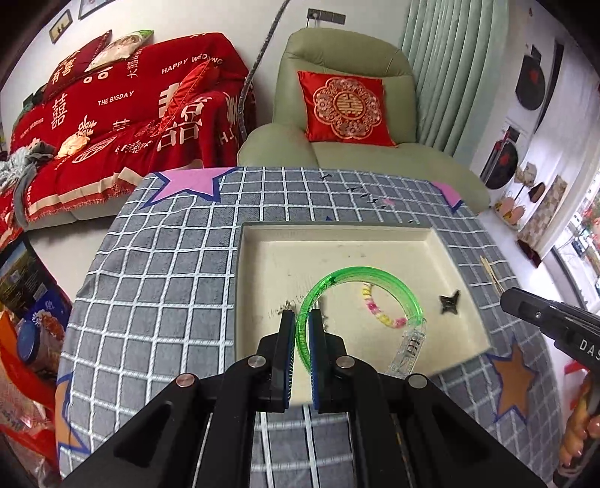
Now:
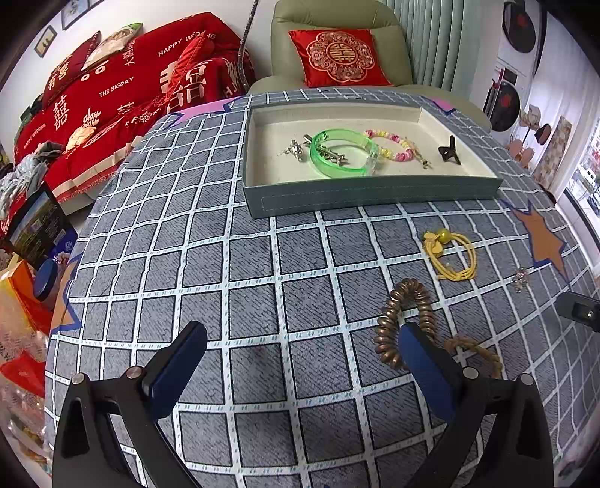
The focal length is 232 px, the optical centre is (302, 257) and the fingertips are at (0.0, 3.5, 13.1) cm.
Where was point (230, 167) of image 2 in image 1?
[216, 319]
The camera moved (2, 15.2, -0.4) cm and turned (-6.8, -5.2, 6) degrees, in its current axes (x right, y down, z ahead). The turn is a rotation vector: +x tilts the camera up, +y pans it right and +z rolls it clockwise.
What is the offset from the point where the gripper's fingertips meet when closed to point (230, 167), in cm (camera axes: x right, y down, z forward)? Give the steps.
Same point in image 1: (216, 319)
Lens distortion: too large to triangulate
Depth by eye ≈ 24.8 cm
Right of the camera ≈ -8.4 cm
Down from the camera ≈ -10.5 cm
From the fingertips = (right, down, depth) - fingertips = (-8.4, -10.5, 24.8) - (0.0, 3.5, 13.1) = (-8.4, -14.0, 11.7) cm
Would closing now pinch that exact spot? no
